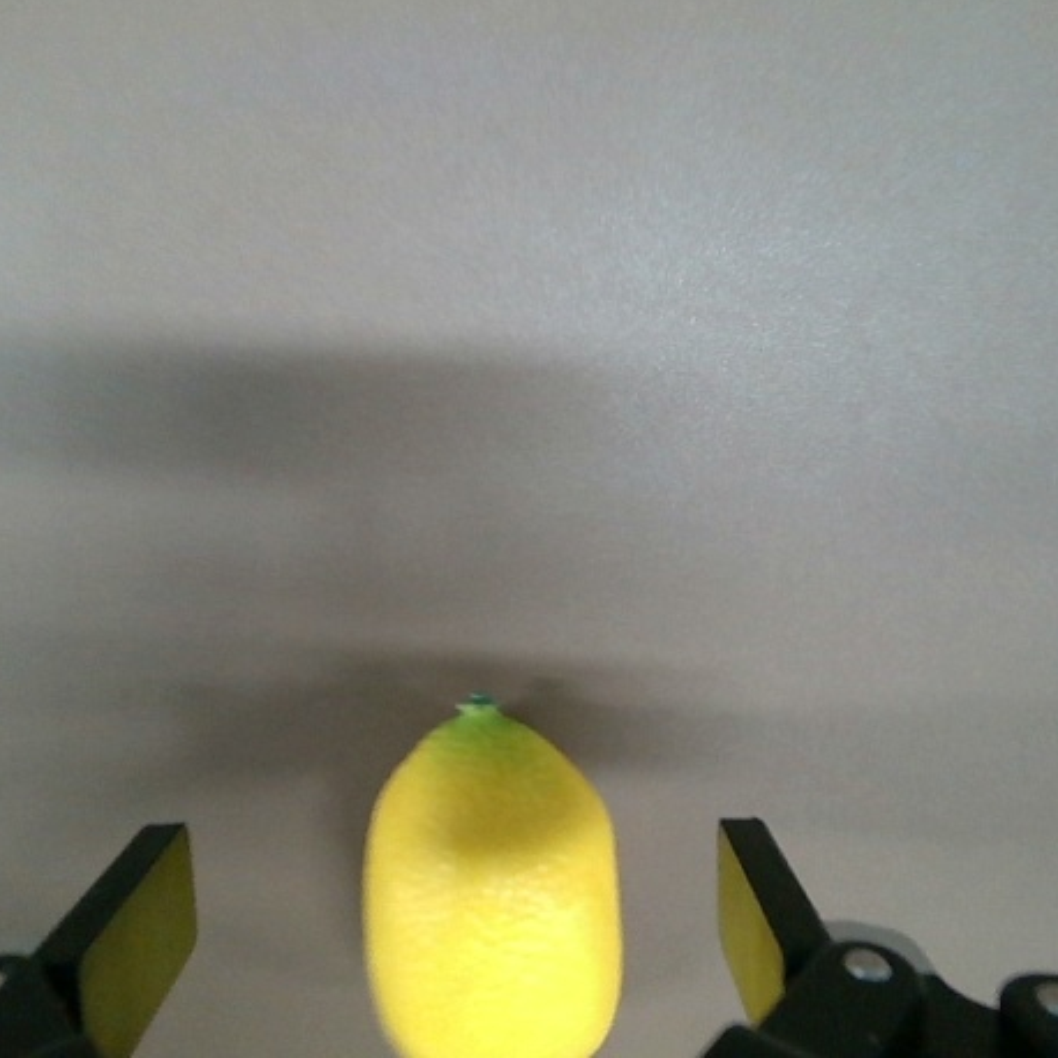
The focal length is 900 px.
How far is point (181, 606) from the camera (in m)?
0.23
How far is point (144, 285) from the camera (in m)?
0.22
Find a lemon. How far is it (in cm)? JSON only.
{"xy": [490, 883], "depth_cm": 18.4}
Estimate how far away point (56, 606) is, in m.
0.23
